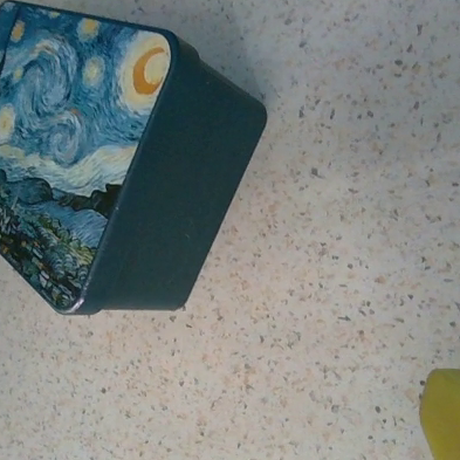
where's the box near (77,149) from the tool tip, lateral vertical and depth
(a) left: 6 centimetres, then up: 1 centimetre, then forward: 13 centimetres
(b) right: 6 centimetres, then up: 1 centimetre, then forward: 13 centimetres
Answer:
(a)
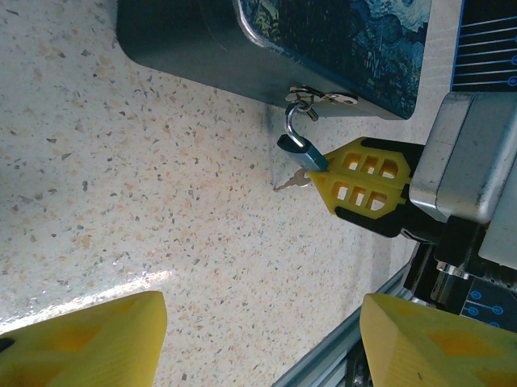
where's the padlock near (304,151) from the tool tip, lateral vertical and depth
(a) right: 2 centimetres, then up: 1 centimetre, then forward: 10 centimetres
(b) left: 2 centimetres, then up: 1 centimetre, then forward: 10 centimetres
Answer:
(a)
